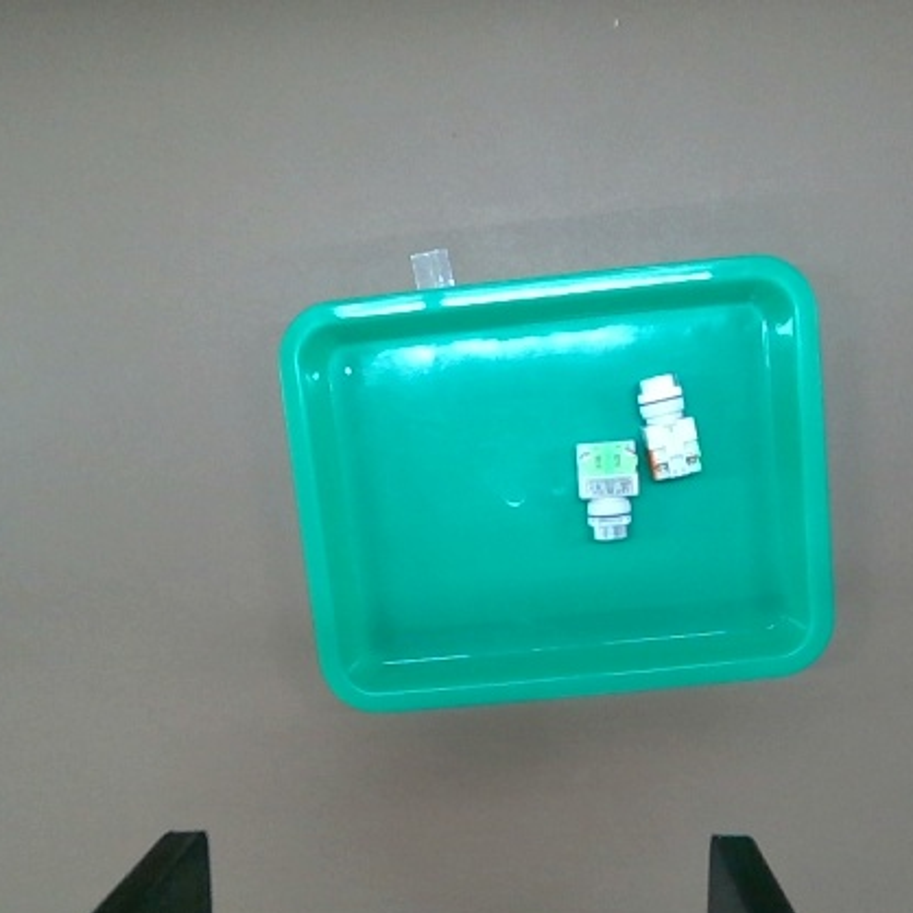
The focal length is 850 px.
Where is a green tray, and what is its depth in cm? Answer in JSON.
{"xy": [444, 405], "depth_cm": 55.3}
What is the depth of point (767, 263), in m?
0.511
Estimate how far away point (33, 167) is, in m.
0.538
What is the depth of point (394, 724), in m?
0.591
